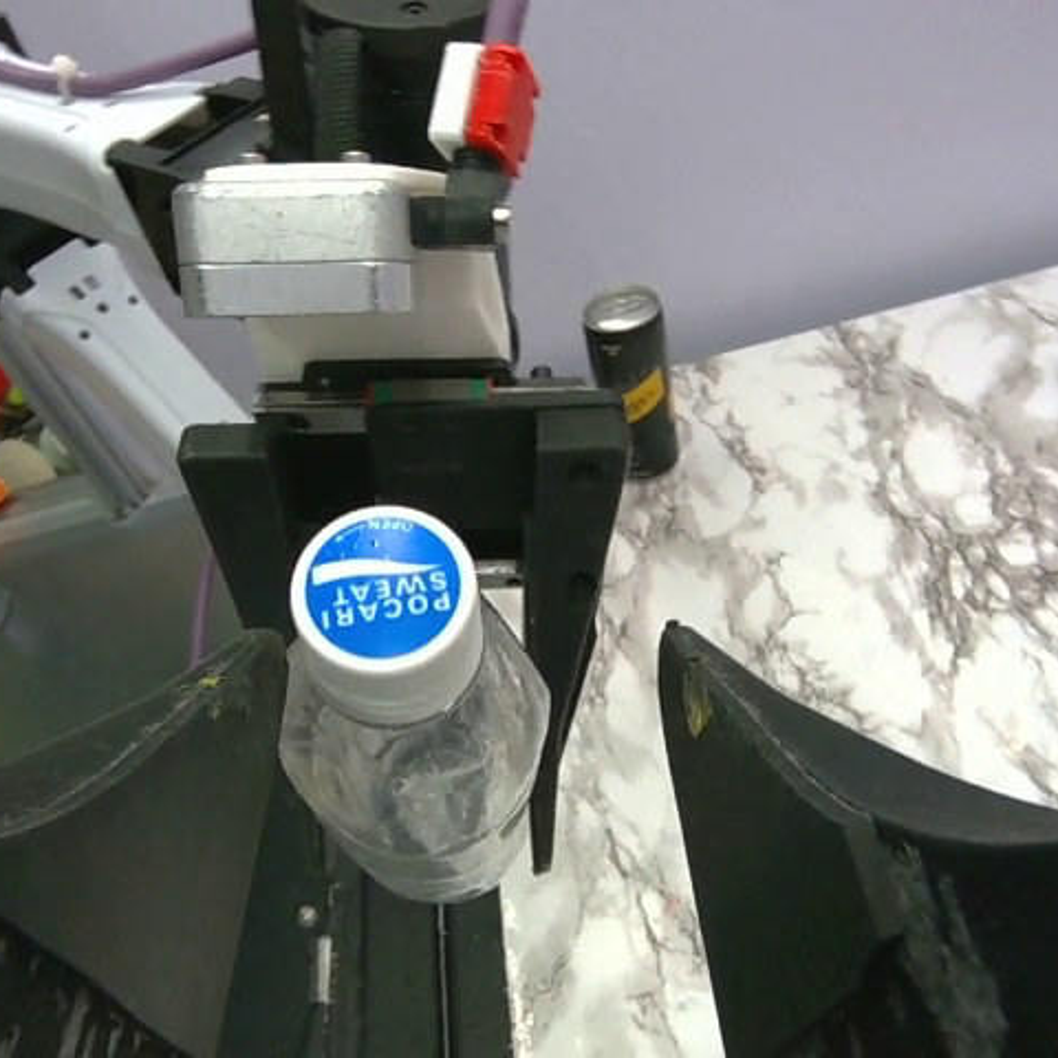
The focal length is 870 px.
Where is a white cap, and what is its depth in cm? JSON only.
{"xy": [389, 622], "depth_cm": 13.2}
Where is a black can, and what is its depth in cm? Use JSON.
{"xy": [622, 320], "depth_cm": 58.4}
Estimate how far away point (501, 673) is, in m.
0.167
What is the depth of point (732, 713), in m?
0.102
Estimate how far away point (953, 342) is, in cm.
70.4
